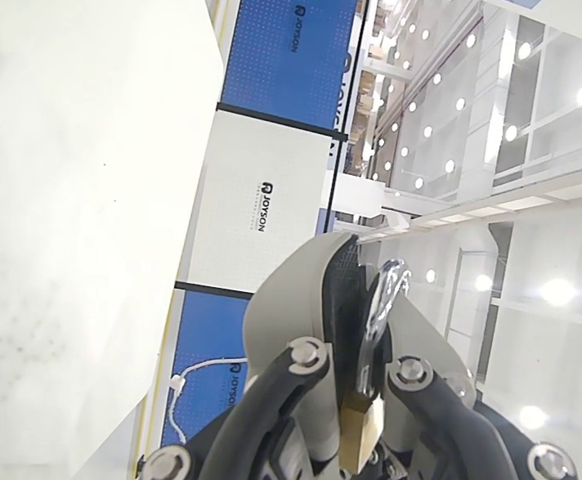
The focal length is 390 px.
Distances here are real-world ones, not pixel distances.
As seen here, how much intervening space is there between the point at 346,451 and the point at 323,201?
3100 millimetres

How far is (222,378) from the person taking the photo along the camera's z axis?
3161 mm

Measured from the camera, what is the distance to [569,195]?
423.2 cm

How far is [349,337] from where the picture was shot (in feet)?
0.375

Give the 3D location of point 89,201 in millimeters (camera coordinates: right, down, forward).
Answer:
(-168, -32, 366)

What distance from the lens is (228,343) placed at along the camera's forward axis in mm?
3184

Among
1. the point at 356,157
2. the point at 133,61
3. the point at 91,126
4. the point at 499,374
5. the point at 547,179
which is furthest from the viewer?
the point at 356,157

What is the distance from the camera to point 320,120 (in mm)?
3176

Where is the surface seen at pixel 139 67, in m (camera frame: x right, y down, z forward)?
(-0.140, -0.160, 0.405)

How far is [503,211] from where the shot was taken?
528.7 centimetres

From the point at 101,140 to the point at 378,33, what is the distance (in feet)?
23.470

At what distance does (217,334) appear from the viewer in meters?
3.197

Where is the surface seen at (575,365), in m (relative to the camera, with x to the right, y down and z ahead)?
(3.306, 1.465, 3.925)

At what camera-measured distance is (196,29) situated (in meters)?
0.539

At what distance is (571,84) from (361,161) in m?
3.492

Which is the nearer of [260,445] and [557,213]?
[260,445]

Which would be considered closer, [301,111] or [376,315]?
[376,315]

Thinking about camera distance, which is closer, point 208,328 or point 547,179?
point 208,328

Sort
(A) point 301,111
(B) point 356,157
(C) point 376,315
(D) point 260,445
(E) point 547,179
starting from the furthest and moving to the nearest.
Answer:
(B) point 356,157 > (E) point 547,179 > (A) point 301,111 > (C) point 376,315 > (D) point 260,445

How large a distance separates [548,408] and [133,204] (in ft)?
17.463

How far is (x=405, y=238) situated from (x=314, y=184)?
4660 mm

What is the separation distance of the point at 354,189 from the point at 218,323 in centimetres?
353.3

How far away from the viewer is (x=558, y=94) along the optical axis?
4.490 meters
